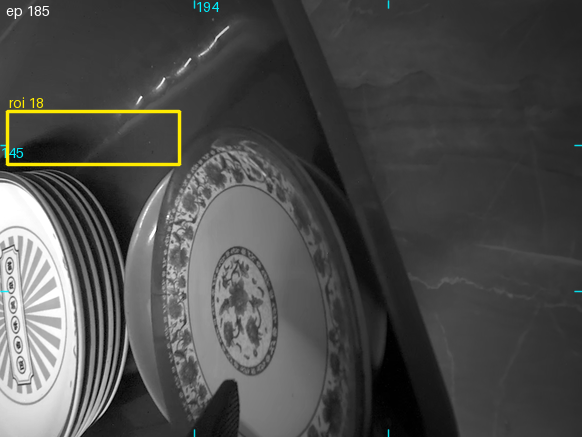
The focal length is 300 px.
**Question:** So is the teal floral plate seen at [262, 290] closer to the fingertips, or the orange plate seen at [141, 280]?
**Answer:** teal floral plate

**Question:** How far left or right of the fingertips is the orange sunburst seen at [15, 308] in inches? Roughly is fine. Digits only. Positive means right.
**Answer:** -7

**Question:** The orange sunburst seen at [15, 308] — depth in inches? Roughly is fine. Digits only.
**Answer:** 8

